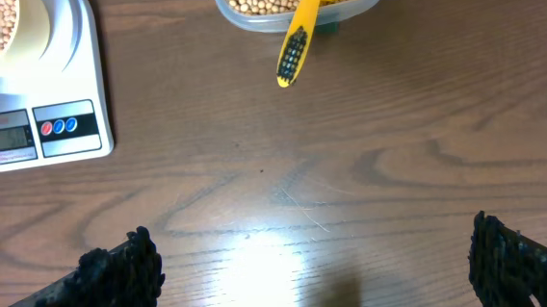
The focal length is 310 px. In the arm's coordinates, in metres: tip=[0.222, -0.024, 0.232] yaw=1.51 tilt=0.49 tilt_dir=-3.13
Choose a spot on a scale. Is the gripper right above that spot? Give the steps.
Scale: at (54, 122)
Going straight down, the gripper lands at: (315, 189)
Gap right in the image ≈ -0.277 m
Gap up in the image ≈ 0.068 m
Image right, in the arm's axes = (cos(yaw), sin(yaw)) = (cos(1.51), sin(1.51)) = (0.061, 0.998)
Image up, in the arm's axes = (-sin(yaw), cos(yaw)) = (-0.998, 0.061)
Move = gap right × image right + gap up × image up = -0.277 × (0.061, 0.998) + 0.068 × (-0.998, 0.061) = (-0.085, -0.272) m
Target = tip + move = (0.222, -0.024) + (-0.085, -0.272) = (0.137, -0.296) m
Distance to move = √((-0.085)² + (-0.272)²) = 0.285 m
Lined up (within 0.02 m)? 0.285 ≥ 0.02, so no
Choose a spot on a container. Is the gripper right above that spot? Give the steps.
Container: at (268, 23)
Going straight down, the gripper lands at: (315, 189)
Gap right in the image ≈ -0.040 m
Gap up in the image ≈ 0.149 m
Image right, in the arm's axes = (cos(yaw), sin(yaw)) = (cos(1.51), sin(1.51)) = (0.061, 0.998)
Image up, in the arm's axes = (-sin(yaw), cos(yaw)) = (-0.998, 0.061)
Move = gap right × image right + gap up × image up = -0.040 × (0.061, 0.998) + 0.149 × (-0.998, 0.061) = (-0.151, -0.031) m
Target = tip + move = (0.222, -0.024) + (-0.151, -0.031) = (0.071, -0.055) m
Distance to move = √((-0.151)² + (-0.031)²) = 0.154 m
Lined up (within 0.02 m)? 0.154 ≥ 0.02, so no
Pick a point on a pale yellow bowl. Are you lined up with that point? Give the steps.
Pale yellow bowl: at (26, 46)
Going straight down, the gripper lands at: (315, 189)
Gap right in the image ≈ -0.261 m
Gap up in the image ≈ 0.131 m
Image right, in the arm's axes = (cos(yaw), sin(yaw)) = (cos(1.51), sin(1.51)) = (0.061, 0.998)
Image up, in the arm's axes = (-sin(yaw), cos(yaw)) = (-0.998, 0.061)
Move = gap right × image right + gap up × image up = -0.261 × (0.061, 0.998) + 0.131 × (-0.998, 0.061) = (-0.147, -0.252) m
Target = tip + move = (0.222, -0.024) + (-0.147, -0.252) = (0.075, -0.276) m
Distance to move = √((-0.147)² + (-0.252)²) = 0.292 m
Lined up (within 0.02 m)? 0.292 ≥ 0.02, so no
